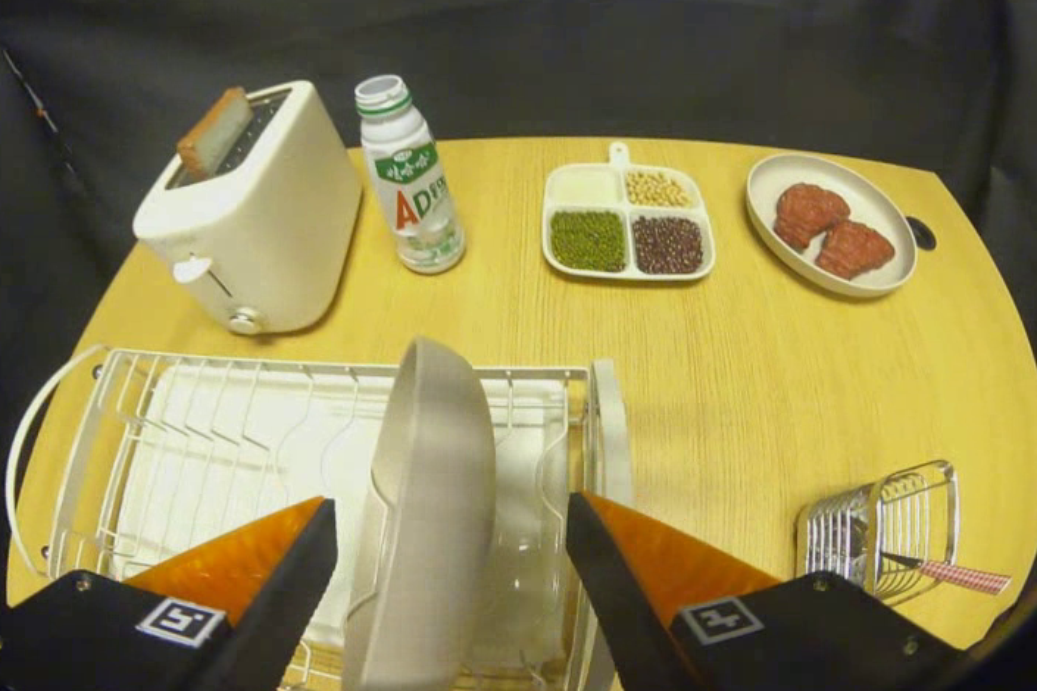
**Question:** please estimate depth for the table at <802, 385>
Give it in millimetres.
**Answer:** 313 millimetres.

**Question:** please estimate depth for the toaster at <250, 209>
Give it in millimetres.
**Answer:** 300 millimetres.

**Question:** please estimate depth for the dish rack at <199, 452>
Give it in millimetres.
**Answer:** 344 millimetres.

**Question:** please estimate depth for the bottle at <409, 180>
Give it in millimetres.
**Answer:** 335 millimetres.

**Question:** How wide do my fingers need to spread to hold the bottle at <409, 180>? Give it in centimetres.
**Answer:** 5.4 centimetres.

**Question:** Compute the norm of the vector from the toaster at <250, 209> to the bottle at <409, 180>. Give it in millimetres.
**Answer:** 116 millimetres.

